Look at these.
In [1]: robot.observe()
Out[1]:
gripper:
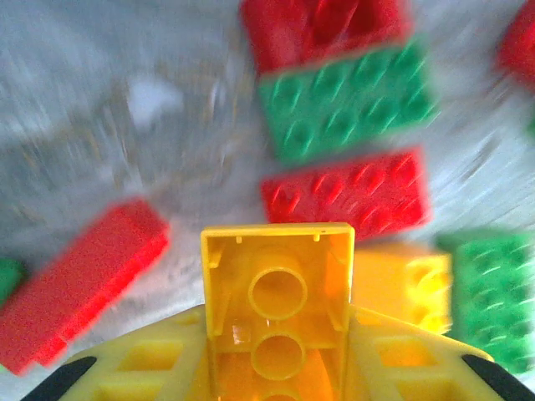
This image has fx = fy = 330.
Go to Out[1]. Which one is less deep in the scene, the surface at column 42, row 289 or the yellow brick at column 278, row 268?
The yellow brick at column 278, row 268.
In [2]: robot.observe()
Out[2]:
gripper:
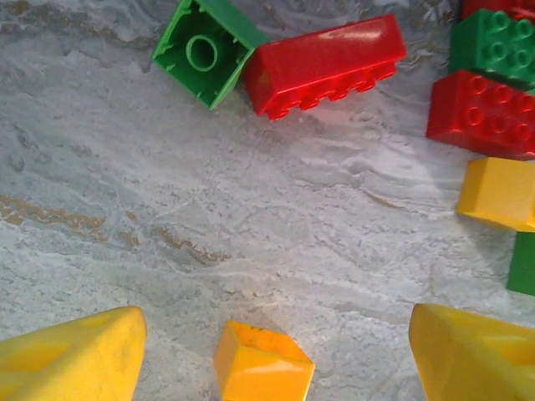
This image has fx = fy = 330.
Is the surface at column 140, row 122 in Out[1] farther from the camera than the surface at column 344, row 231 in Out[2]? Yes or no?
No.
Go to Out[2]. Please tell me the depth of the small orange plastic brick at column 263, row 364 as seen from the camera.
11.8 cm.
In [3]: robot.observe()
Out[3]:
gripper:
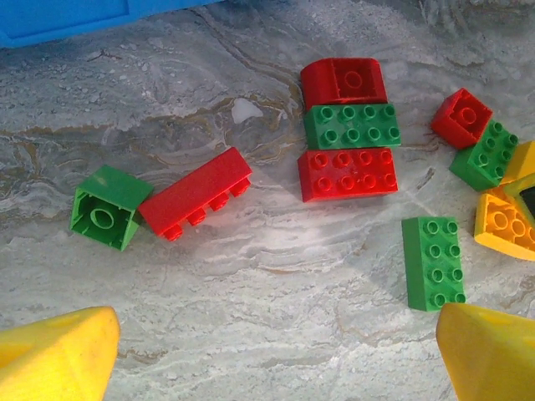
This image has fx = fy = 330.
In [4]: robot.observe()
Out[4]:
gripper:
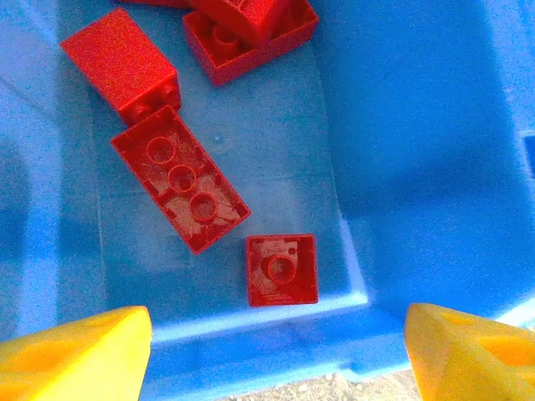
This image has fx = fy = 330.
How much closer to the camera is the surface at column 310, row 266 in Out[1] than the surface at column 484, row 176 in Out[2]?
9.1 cm.
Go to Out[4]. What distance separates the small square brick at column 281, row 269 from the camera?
15.9 cm.
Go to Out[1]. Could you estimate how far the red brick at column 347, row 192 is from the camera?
12.3 cm.
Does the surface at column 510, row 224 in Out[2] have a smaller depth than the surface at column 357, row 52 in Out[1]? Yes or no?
No.
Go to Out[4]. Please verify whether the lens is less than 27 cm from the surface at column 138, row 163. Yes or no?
Yes.
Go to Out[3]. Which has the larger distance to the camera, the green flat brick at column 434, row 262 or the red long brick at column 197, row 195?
The green flat brick.
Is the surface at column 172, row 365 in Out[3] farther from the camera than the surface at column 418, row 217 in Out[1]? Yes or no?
Yes.
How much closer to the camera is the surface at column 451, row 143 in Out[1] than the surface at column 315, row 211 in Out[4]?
3.3 cm.
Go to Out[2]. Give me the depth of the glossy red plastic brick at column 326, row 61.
12.9 cm.
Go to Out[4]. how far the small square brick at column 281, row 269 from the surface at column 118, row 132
10.8 cm.
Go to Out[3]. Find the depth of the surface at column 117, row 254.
19.5 cm.
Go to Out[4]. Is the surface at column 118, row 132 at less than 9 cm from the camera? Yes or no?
No.
